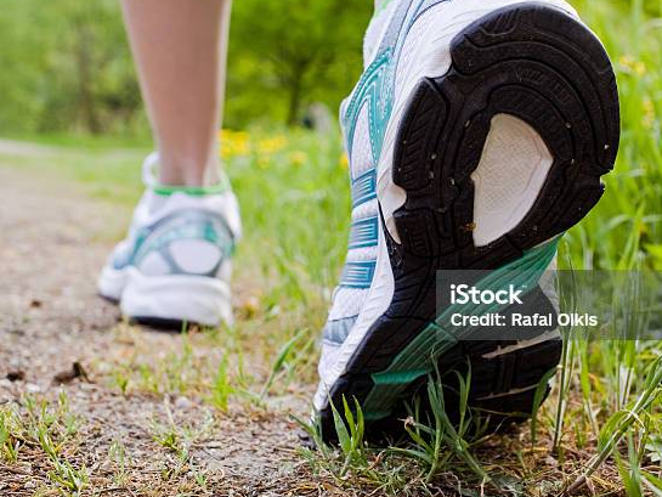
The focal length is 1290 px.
> What depth would a depth sensor at the camera report for the white running shoe located at x=459, y=175? Answer in mm. Leave out the unit.
513
> What's the distance to the black rubber outsole located at x=443, y=190 from the camera position? Answer in mm. Leave out the unit.
513
> What depth does the camera see pixel x=456, y=257 at? Answer in mm. Leave out the unit.
522
